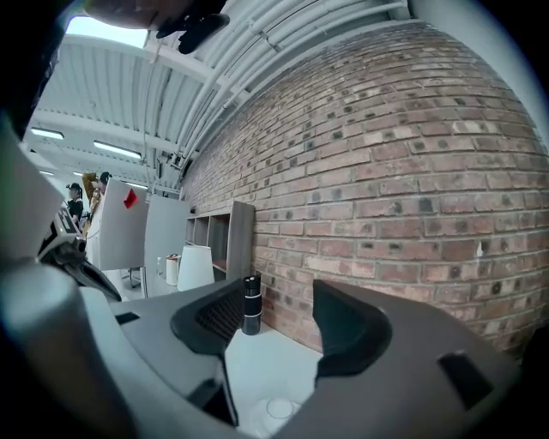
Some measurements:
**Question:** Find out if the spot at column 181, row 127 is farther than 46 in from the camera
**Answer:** yes

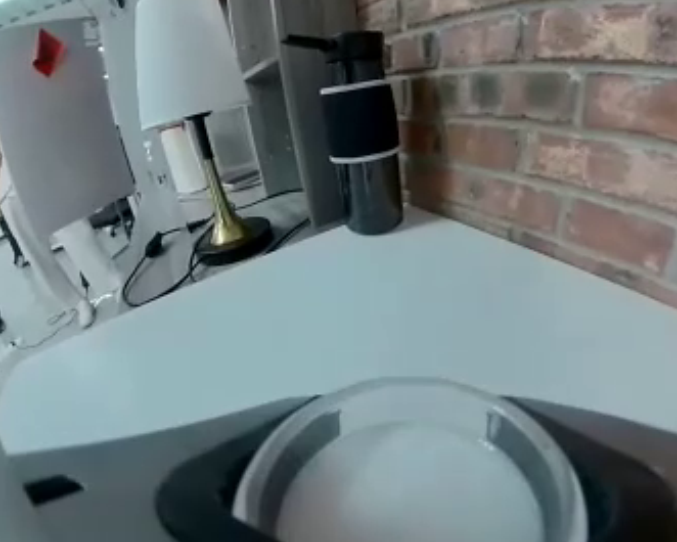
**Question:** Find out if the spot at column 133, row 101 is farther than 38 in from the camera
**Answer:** yes

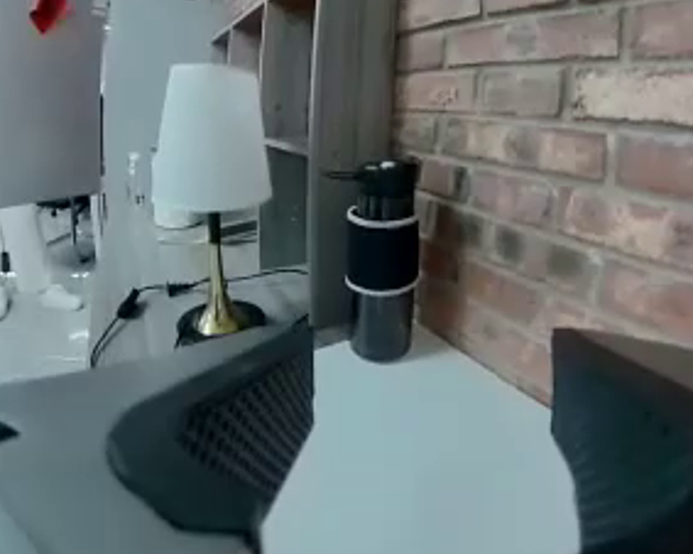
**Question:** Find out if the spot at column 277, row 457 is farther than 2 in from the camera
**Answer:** yes

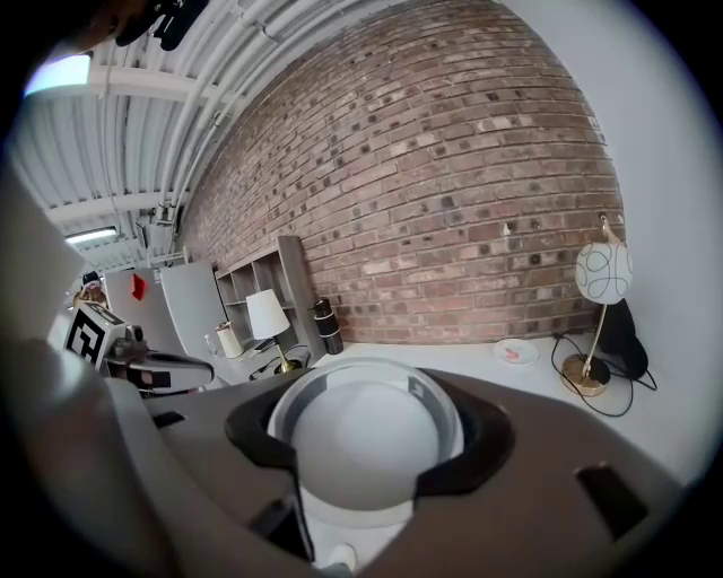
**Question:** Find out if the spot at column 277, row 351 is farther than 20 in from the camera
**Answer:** yes

